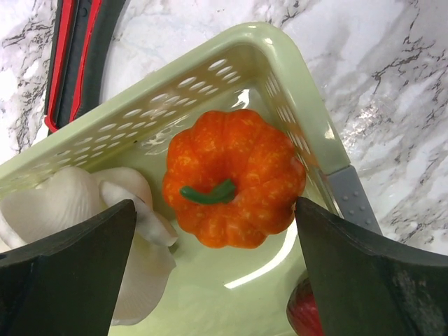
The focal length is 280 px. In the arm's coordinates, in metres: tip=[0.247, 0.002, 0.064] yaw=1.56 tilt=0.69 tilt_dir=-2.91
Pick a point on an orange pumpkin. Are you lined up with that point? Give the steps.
Orange pumpkin: pixel (234, 180)
Spot straight below the gripper: (214, 205)
Error right in the image ≈ 0.011 m
Error up in the image ≈ 0.014 m
Image right, in the arm's axes = (cos(yaw), sin(yaw)) = (cos(1.56), sin(1.56)) = (0.011, 1.000)
Image up, in the arm's axes = (-sin(yaw), cos(yaw)) = (-1.000, 0.011)
Move = error right × image right + error up × image up = 0.011 × (0.011, 1.000) + 0.014 × (-1.000, 0.011) = (-0.014, 0.011) m
Target = tip + move = (0.247, 0.002) + (-0.014, 0.011) = (0.233, 0.013) m
Distance to move = √((-0.014)² + 0.011²) = 0.018 m
Lined up (within 0.02 m)? 0.018 < 0.02, so yes
